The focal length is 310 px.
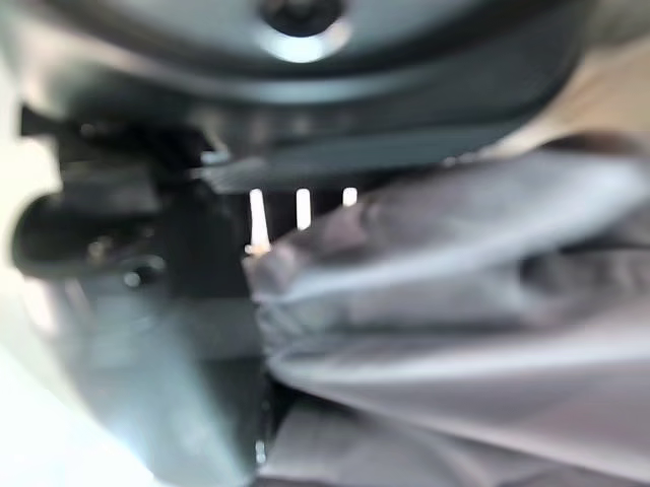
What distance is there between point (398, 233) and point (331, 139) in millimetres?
30

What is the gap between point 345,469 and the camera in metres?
0.078

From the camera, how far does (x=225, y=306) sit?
52mm

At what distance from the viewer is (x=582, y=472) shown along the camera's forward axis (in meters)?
0.073

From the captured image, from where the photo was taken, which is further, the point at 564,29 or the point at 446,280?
the point at 446,280

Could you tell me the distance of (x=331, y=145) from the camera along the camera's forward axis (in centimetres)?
6.4

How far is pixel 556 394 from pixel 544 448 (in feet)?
0.042

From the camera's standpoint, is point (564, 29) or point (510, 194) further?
point (510, 194)

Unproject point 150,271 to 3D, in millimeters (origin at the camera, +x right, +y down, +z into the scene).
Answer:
(-24, 3, 44)

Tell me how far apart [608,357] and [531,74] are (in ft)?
0.210

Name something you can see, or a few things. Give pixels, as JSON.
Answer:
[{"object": "grey garment", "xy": [478, 334]}]

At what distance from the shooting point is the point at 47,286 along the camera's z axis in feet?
0.133

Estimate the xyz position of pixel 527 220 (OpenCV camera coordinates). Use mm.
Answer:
(50, -8, 76)

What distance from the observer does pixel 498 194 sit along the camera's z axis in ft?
0.255

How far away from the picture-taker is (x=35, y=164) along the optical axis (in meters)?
0.178

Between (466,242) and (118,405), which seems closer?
(118,405)

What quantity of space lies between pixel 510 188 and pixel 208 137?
0.072 meters

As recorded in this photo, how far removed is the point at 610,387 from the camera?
0.069 m
